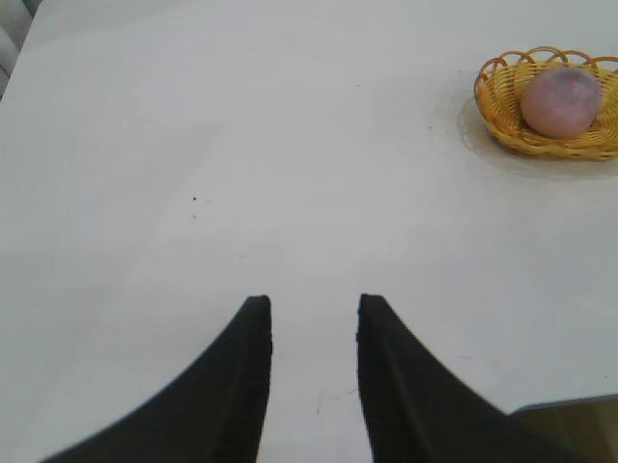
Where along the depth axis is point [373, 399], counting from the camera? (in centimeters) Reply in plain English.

Seen from the camera, point [373, 399] lies at a depth of 10.3 centimeters.

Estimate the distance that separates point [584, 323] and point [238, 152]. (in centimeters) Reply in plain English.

The distance of point [584, 323] from point [238, 152] is about 32.1 centimeters.

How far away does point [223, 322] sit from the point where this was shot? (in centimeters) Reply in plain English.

The range from the camera to point [223, 322] is 37.3 centimeters.

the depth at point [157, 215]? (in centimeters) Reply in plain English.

Point [157, 215] lies at roughly 43.4 centimeters from the camera.

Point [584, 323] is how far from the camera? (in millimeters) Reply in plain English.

The range from the camera to point [584, 323] is 363 millimeters.

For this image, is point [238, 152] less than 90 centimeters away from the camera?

yep

